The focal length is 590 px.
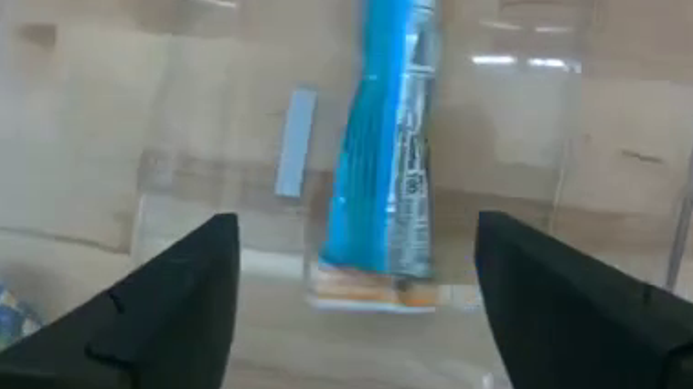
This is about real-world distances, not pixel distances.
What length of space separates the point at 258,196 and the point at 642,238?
13.3 centimetres

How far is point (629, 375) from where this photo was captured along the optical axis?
6.7 cm

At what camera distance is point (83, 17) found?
0.229 m

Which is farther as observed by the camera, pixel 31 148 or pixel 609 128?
pixel 31 148

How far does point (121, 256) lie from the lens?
0.235 m

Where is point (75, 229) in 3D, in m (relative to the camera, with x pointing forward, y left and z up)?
(0.237, 0.110, -0.014)

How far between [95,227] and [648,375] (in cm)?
21.6

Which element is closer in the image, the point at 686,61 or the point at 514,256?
the point at 514,256

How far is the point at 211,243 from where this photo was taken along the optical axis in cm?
9.1

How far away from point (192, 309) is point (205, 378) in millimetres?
14

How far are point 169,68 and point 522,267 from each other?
0.175 metres

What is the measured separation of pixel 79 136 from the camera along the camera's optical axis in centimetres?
23.3

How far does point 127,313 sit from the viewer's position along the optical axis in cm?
6.9

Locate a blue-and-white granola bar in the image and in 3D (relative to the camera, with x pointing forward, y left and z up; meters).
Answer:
[394, 130], at (0.191, -0.015, 0.021)

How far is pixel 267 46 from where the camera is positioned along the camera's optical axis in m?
0.218

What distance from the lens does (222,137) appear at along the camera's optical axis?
224mm

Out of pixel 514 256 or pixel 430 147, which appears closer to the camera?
pixel 514 256

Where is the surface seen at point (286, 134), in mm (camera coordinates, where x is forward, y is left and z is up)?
(219, 23, 23)
